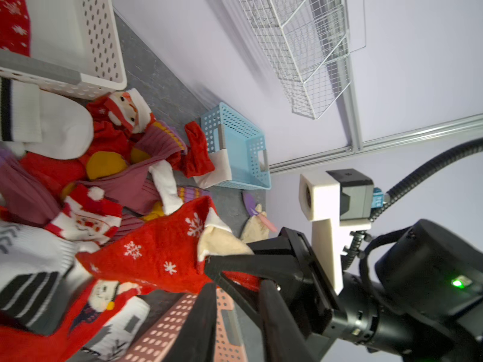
Prompt: If the gripper's lateral error is its position minus the white snowflake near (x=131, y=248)'s, with leftward positive in the camera view, is that error negative or positive?
Response: negative

Prompt: Rebuilding this photo as paper cutout layers, should the Santa sock near (x=89, y=216) be placed behind the white snowflake?
Response: yes

Prompt: Suppose two copies of the white basket near (x=89, y=53) slid sideways at the same speed in opposite directions. Which way, left or right, is the one that exits the photo last going?
Response: right

